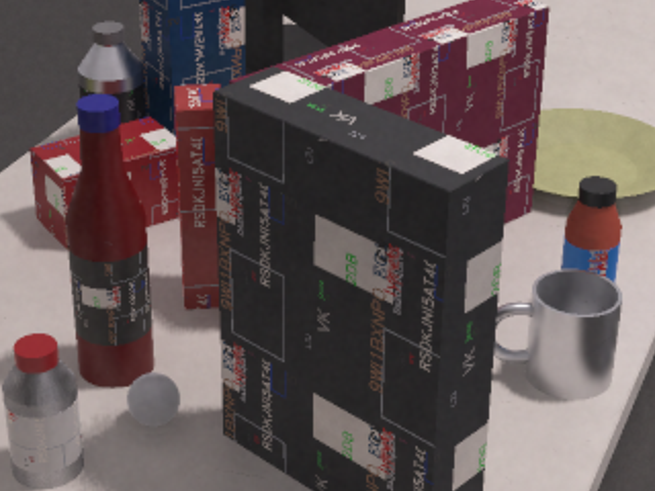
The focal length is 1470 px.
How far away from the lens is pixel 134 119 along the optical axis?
1.44 m

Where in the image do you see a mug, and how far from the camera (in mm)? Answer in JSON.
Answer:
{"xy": [568, 340], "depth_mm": 1112}

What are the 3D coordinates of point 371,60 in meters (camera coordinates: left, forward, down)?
(-0.035, 1.180, -0.149)

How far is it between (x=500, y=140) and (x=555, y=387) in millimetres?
269

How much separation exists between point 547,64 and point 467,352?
832mm

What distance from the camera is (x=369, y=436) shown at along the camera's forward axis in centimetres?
97.3

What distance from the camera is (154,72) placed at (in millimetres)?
1432

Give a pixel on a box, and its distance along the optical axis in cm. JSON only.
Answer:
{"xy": [359, 301], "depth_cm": 92.9}

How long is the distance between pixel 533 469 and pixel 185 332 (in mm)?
314

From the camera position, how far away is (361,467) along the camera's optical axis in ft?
3.25

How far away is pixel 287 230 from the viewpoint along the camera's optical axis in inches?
37.46

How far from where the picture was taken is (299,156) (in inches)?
36.05

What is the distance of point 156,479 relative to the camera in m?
1.05

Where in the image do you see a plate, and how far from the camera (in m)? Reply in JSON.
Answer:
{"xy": [602, 152], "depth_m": 1.489}

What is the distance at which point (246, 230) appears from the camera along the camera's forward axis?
0.98m

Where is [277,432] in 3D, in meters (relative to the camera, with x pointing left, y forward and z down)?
(0.036, 1.045, 0.133)
